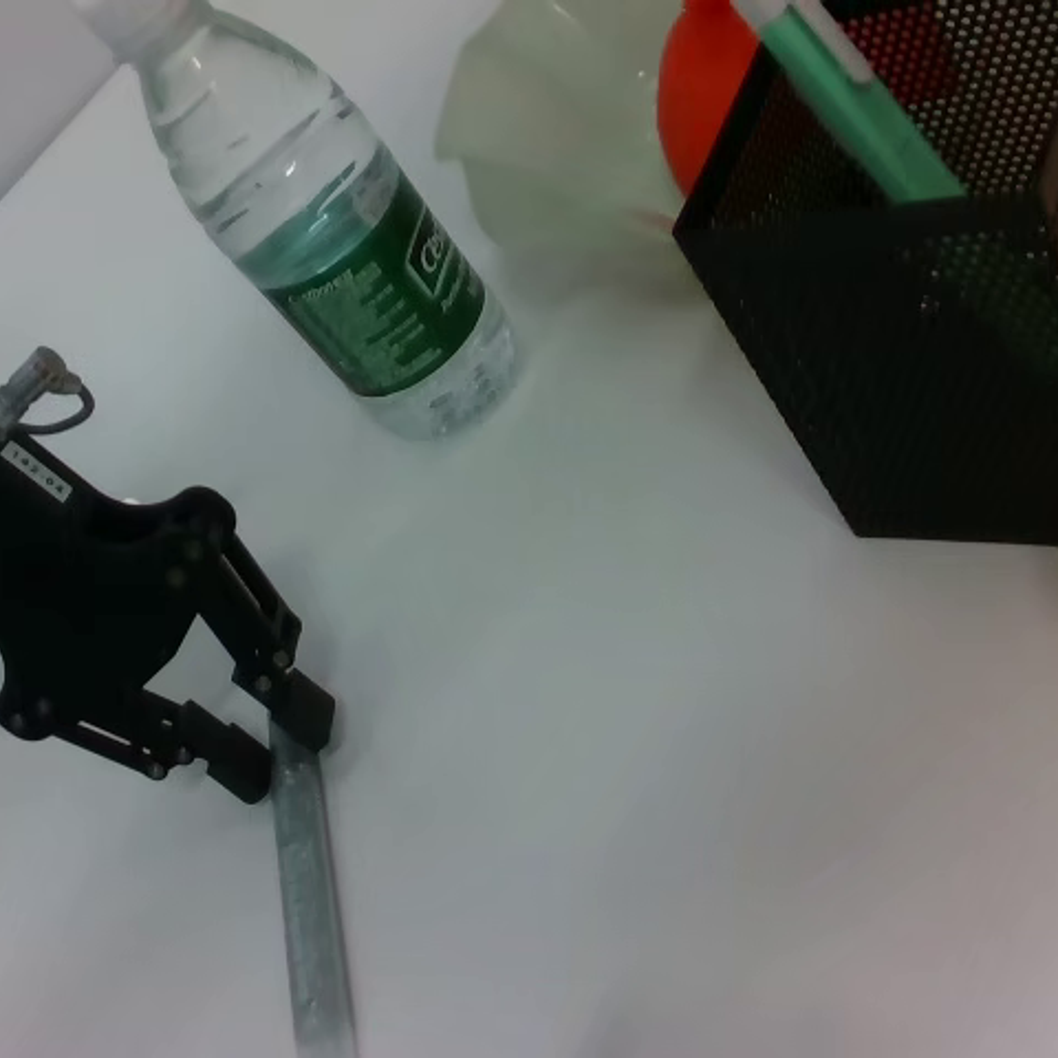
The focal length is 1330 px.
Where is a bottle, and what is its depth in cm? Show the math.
Location: (281, 166)
Edge pixels: (221, 249), (376, 136)
Size in the image = √((376 − 221)² + (249 − 136)²) = 192 px
True size ≈ 5.8 cm
Depth = focal length × true size ÷ size in the image = 1330 × 5.8 ÷ 192 = 40.2 cm
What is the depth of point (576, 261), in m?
0.477
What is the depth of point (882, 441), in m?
0.298
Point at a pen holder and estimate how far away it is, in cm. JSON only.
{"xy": [909, 336], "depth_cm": 26.4}
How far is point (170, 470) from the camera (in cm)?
54.9
